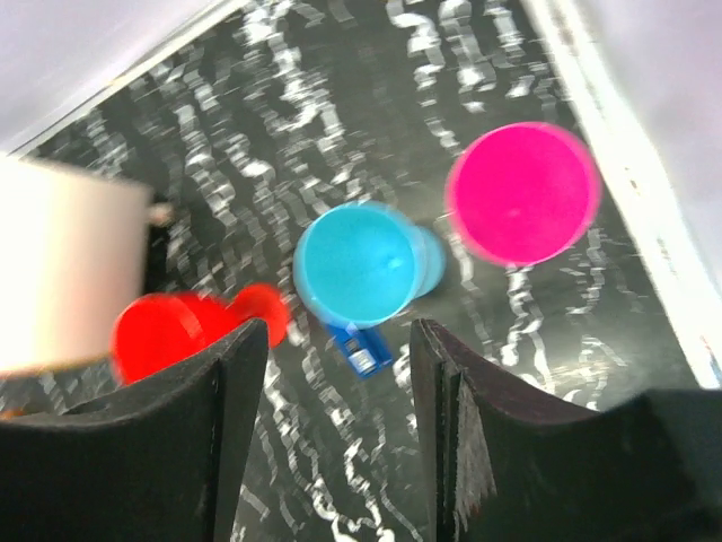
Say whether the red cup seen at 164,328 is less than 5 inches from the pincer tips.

No.

